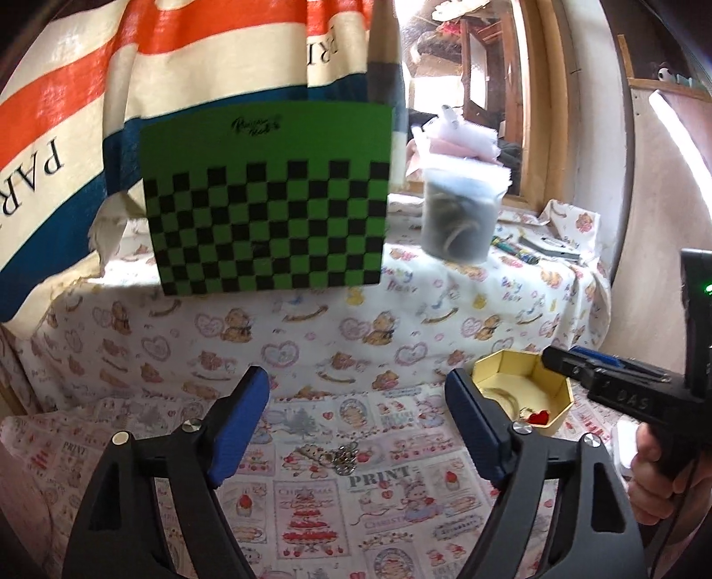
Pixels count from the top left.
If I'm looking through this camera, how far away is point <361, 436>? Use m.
0.238m.
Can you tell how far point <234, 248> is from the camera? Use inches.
6.8in.
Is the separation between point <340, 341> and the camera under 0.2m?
No.
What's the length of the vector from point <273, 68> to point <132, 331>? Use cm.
29.8cm.
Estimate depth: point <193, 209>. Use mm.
152mm.
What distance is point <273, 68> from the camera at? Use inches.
7.6in.
